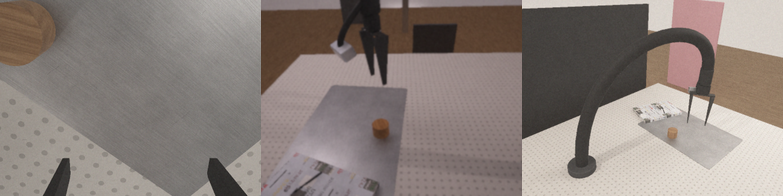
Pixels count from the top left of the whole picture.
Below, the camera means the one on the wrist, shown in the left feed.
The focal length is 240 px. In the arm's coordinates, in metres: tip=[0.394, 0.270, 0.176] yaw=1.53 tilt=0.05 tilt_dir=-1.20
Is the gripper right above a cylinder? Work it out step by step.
Cylinder: at (16, 31)
Going straight down, the gripper lands at: (136, 85)
Error right in the picture ≈ -0.078 m
Error up in the picture ≈ 0.046 m
Picture right, in the arm's axes = (cos(yaw), sin(yaw)) = (cos(1.53), sin(1.53)) = (0.041, 0.999)
Picture up, in the arm's axes = (-sin(yaw), cos(yaw)) = (-0.999, 0.041)
Move = error right × picture right + error up × picture up = -0.078 × (0.041, 0.999) + 0.046 × (-0.999, 0.041) = (-0.049, -0.076) m
Goal = tip + move = (0.394, 0.270) + (-0.049, -0.076) = (0.345, 0.194) m
Length of the move = √((-0.049)² + (-0.076)²) = 0.090 m
Lined up (within 0.02 m)? 0.090 ≥ 0.02, so no
